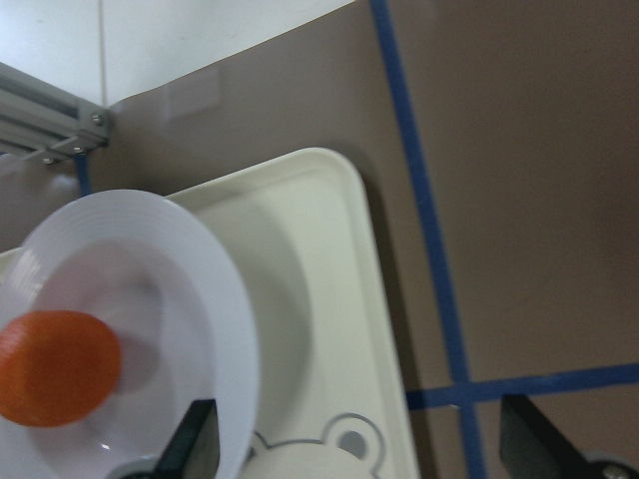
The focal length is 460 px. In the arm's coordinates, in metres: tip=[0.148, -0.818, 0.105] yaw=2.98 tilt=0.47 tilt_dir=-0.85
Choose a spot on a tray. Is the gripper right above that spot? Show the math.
Tray: at (290, 219)
Where the gripper would land: (410, 375)
Error right in the picture ≈ -0.067 m
Error up in the picture ≈ 0.091 m
Picture right, in the arm's axes = (cos(yaw), sin(yaw)) = (cos(2.98), sin(2.98)) = (-0.987, 0.161)
Picture up, in the arm's axes = (-sin(yaw), cos(yaw)) = (-0.161, -0.987)
Move = error right × picture right + error up × picture up = -0.067 × (-0.987, 0.161) + 0.091 × (-0.161, -0.987) = (0.051, -0.101) m
Goal = tip + move = (0.148, -0.818) + (0.051, -0.101) = (0.199, -0.919) m
Length of the move = √(0.051² + (-0.101)²) = 0.113 m
Lined up (within 0.02 m)? 0.113 ≥ 0.02, so no
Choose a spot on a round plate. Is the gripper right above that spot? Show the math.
Round plate: at (123, 256)
Where the gripper would land: (410, 375)
Error right in the picture ≈ -0.178 m
Error up in the picture ≈ 0.073 m
Picture right, in the arm's axes = (cos(yaw), sin(yaw)) = (cos(2.98), sin(2.98)) = (-0.987, 0.161)
Picture up, in the arm's axes = (-sin(yaw), cos(yaw)) = (-0.161, -0.987)
Move = error right × picture right + error up × picture up = -0.178 × (-0.987, 0.161) + 0.073 × (-0.161, -0.987) = (0.164, -0.101) m
Goal = tip + move = (0.148, -0.818) + (0.164, -0.101) = (0.312, -0.919) m
Length of the move = √(0.164² + (-0.101)²) = 0.193 m
Lined up (within 0.02 m)? 0.193 ≥ 0.02, so no
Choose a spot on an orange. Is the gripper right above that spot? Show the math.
Orange: at (61, 358)
Where the gripper would land: (410, 375)
Error right in the picture ≈ -0.197 m
Error up in the picture ≈ 0.010 m
Picture right, in the arm's axes = (cos(yaw), sin(yaw)) = (cos(2.98), sin(2.98)) = (-0.987, 0.161)
Picture up, in the arm's axes = (-sin(yaw), cos(yaw)) = (-0.161, -0.987)
Move = error right × picture right + error up × picture up = -0.197 × (-0.987, 0.161) + 0.010 × (-0.161, -0.987) = (0.193, -0.042) m
Goal = tip + move = (0.148, -0.818) + (0.193, -0.042) = (0.341, -0.860) m
Length of the move = √(0.193² + (-0.042)²) = 0.198 m
Lined up (within 0.02 m)? 0.198 ≥ 0.02, so no
